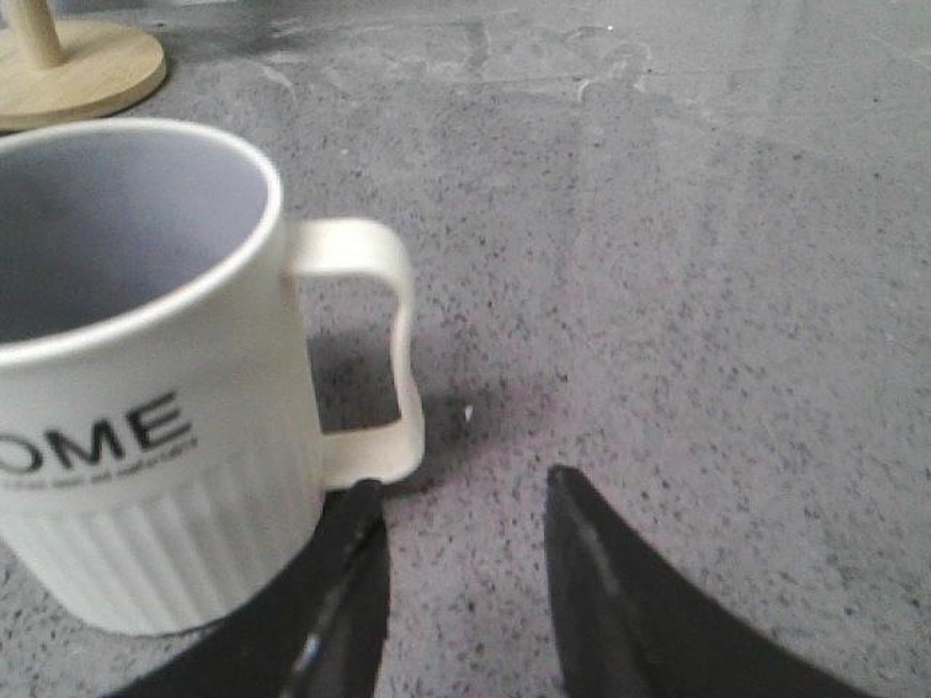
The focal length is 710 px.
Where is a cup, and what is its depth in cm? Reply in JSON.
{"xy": [169, 461], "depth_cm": 13.6}
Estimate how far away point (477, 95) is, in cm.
40.9
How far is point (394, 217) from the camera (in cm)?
31.5
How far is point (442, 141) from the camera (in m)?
0.37
